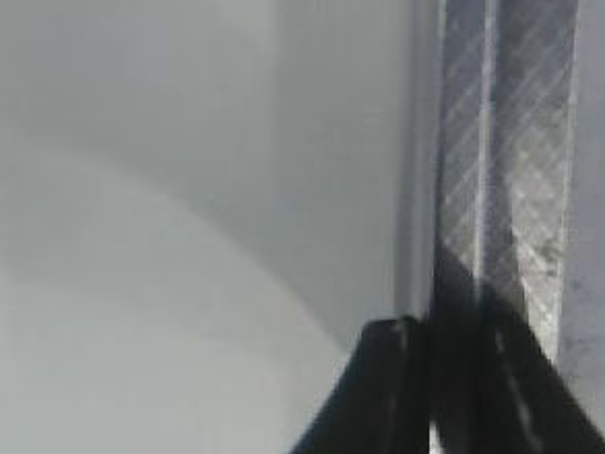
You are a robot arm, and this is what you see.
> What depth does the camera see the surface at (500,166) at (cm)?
11.3 cm or so.
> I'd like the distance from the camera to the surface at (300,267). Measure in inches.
Maybe 4.8 in.
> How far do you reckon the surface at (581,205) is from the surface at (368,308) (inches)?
About 1.1 in apart.
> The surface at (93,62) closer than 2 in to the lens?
No
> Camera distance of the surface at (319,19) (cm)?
10.9 cm or so.
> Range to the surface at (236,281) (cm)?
Somewhere near 12.2 cm.
